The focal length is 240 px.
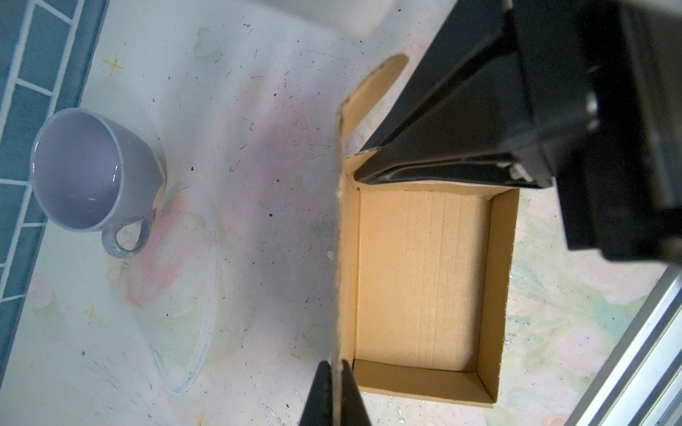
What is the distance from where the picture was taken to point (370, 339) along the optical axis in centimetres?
28.2

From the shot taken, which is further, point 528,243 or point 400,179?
point 528,243

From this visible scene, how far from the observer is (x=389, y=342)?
279 millimetres

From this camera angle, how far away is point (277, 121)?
0.291 meters

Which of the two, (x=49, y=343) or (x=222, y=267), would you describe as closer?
(x=222, y=267)

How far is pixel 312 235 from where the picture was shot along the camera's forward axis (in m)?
0.293

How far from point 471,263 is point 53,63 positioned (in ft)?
1.906

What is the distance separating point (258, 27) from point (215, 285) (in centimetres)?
30.5

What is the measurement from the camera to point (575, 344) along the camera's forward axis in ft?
0.831

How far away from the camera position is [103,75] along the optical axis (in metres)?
0.327

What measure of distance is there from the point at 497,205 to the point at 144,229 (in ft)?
1.331

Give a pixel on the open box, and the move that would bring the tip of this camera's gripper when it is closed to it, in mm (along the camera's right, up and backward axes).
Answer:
(424, 276), offset (103, 5, -171)

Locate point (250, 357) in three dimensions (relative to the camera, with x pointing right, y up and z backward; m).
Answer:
(-0.107, -0.154, -0.317)

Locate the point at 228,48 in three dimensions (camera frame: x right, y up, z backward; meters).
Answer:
(-0.127, 0.213, -0.296)

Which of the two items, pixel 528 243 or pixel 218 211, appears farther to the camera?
pixel 218 211

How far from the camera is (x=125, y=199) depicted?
0.819 feet

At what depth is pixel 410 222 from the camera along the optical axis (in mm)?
259

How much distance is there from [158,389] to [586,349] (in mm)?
538
